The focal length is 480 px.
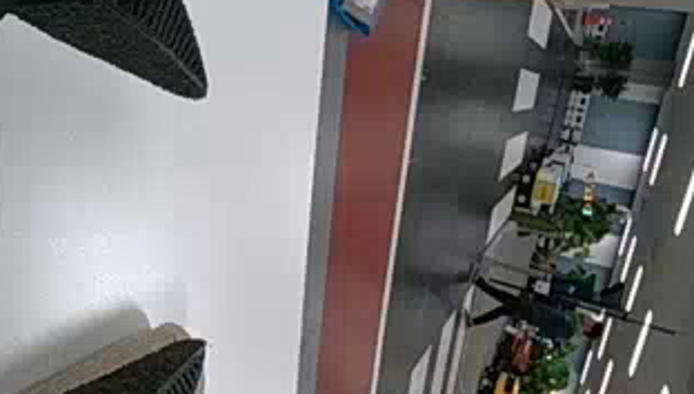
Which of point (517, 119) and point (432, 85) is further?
point (517, 119)

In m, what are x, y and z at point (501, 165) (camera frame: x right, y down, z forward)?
(2.127, -0.428, 6.462)

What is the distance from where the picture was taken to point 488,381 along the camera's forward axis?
8906 mm

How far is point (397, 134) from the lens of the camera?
2971 mm

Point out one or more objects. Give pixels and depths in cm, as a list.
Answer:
- wide grey floor [454,119]: 397.4 cm

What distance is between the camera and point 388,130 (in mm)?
2847

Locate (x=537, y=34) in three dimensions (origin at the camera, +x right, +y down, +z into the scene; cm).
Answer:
(271.1, -231.5, 670.0)

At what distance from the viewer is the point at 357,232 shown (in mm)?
2782

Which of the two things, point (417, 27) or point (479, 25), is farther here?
point (479, 25)

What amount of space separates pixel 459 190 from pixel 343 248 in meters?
2.33

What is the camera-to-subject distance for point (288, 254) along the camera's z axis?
0.46 meters

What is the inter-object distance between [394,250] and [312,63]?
304.3cm

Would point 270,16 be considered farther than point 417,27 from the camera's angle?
No

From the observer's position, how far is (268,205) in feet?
1.36

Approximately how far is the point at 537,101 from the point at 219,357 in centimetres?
865.5

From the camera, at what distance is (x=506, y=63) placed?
17.222 feet

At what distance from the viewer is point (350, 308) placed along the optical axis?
2.92 metres

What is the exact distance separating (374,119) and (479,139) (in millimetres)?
2555
